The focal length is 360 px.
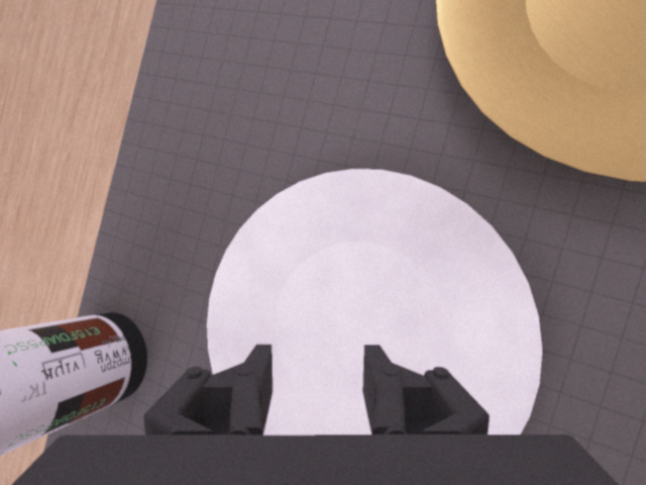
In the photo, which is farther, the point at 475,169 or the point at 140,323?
the point at 140,323

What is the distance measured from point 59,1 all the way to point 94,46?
28.4 centimetres

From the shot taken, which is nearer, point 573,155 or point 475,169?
point 573,155

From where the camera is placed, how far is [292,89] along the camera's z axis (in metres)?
0.23

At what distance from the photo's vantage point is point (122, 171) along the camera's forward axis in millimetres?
269

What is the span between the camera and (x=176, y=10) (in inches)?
10.26

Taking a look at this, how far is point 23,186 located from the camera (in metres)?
1.41

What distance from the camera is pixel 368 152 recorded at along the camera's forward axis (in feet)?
0.70

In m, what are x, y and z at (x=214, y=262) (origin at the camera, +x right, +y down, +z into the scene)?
(-0.073, 0.013, 0.242)

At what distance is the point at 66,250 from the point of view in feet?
4.36

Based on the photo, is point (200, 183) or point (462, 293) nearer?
point (462, 293)

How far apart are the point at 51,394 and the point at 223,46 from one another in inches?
9.27

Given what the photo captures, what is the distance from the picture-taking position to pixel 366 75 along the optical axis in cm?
21.7

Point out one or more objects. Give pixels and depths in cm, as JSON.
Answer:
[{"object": "plate", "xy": [373, 288], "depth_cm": 20.6}]

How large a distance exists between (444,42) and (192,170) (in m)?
0.18

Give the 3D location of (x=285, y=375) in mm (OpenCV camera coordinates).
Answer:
(-23, 81, 219)

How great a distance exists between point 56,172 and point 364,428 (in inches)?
62.89

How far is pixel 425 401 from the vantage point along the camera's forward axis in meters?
0.11
